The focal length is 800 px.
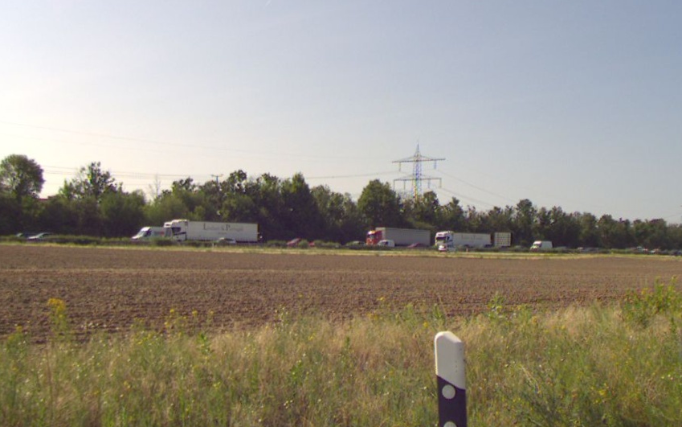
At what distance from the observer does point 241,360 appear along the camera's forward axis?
687 cm

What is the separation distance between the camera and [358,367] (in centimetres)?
723

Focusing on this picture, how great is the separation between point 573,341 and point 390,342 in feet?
7.47

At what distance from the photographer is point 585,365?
7907mm

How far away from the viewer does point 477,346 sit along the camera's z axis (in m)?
8.56

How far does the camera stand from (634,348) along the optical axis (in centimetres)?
911

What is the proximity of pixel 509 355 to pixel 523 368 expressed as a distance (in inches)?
39.0

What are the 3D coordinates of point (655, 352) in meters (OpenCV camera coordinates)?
(3.53, 1.52, 9.18)

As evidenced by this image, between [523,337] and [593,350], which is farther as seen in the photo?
[523,337]

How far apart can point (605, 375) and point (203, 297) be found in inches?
352

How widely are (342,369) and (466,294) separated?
12.4 m

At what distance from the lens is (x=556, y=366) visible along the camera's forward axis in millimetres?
7835

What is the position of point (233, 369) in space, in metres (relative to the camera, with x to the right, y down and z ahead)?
(-0.92, 1.28, 6.73)

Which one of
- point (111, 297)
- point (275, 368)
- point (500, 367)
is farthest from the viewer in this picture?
point (111, 297)

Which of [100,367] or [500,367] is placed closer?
[100,367]

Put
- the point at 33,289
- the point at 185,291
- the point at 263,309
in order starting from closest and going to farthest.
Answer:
the point at 263,309 < the point at 33,289 < the point at 185,291

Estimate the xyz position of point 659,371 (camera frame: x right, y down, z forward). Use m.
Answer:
(3.34, 1.60, 8.57)

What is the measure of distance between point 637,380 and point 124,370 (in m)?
4.84

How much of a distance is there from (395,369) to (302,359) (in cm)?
88

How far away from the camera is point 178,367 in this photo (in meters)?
6.47

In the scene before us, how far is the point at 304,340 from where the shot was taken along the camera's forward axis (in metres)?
7.43

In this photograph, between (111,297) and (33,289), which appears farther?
(33,289)

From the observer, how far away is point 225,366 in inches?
273
